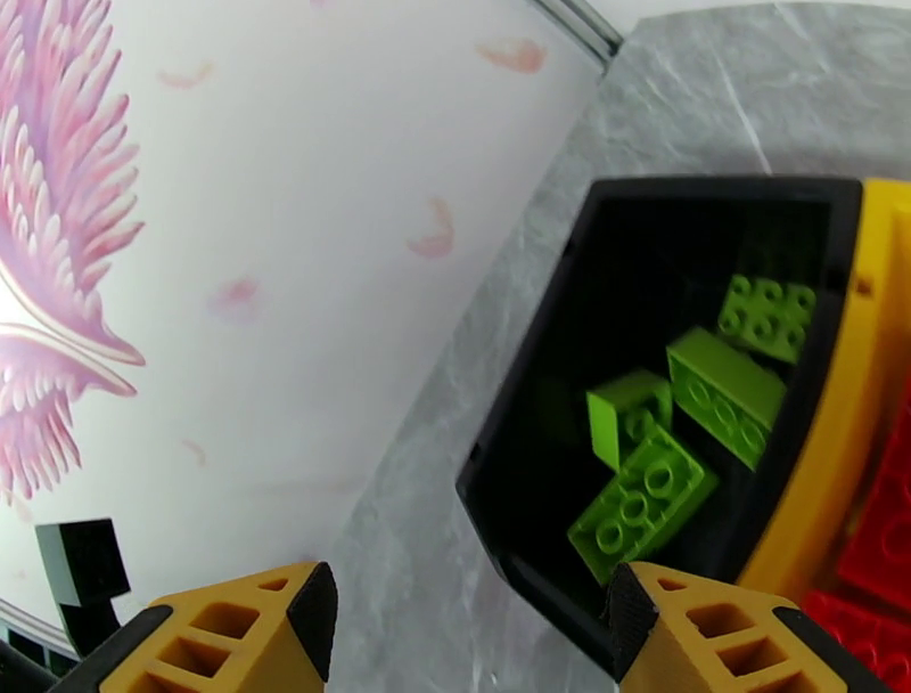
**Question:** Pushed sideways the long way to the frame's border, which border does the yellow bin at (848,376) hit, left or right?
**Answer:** left

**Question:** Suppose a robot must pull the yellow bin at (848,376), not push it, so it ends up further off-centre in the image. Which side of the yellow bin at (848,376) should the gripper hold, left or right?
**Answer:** right

